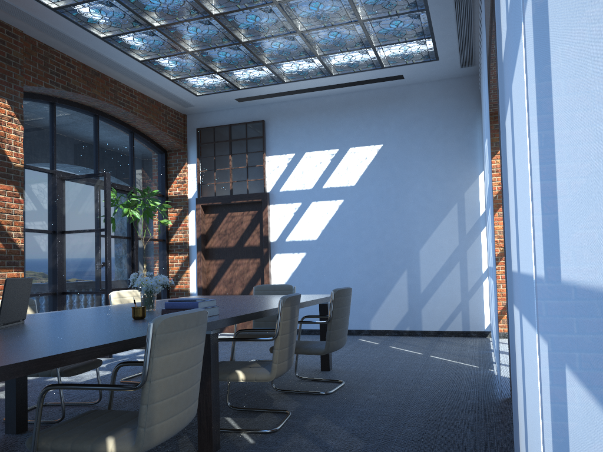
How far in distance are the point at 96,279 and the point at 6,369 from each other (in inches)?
219

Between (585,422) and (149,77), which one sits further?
(149,77)

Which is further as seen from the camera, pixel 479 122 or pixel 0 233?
pixel 479 122

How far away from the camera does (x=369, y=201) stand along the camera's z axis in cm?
847

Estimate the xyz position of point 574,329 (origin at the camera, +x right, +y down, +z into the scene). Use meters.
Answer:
(0.38, 0.12, 0.72)

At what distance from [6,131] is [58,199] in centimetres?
139

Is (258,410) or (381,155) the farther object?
(381,155)

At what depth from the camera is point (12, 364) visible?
173 cm

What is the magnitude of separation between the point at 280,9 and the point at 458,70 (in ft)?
10.6

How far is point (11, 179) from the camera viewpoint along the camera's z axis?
594 centimetres

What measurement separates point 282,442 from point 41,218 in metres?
5.17

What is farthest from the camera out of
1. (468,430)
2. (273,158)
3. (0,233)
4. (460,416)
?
(273,158)

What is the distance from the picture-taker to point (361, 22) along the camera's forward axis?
6185 millimetres

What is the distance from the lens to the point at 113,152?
8.36 m

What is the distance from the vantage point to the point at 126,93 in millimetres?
8018

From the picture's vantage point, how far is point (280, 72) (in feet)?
25.3

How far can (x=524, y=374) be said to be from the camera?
1.63m

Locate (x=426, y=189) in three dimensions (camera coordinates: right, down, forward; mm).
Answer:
(1955, -896, 8191)

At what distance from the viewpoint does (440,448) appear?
3128 mm

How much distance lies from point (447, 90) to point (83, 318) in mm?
6651

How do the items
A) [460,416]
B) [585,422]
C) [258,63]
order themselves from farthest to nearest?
[258,63], [460,416], [585,422]

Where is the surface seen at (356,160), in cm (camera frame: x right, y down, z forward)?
(90, -142, 856)

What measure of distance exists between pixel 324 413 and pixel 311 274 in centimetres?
486
